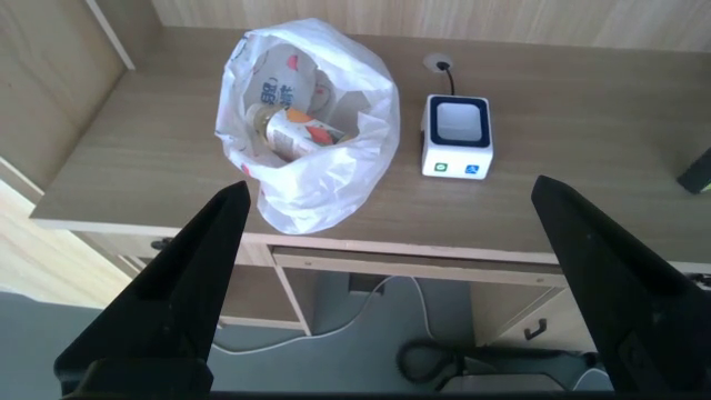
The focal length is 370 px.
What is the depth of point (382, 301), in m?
1.174
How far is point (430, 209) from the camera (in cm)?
52.7
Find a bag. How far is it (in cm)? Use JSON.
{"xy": [297, 66], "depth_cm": 60.5}
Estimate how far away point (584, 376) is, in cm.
106.7
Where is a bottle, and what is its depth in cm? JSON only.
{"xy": [294, 133], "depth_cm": 52.1}
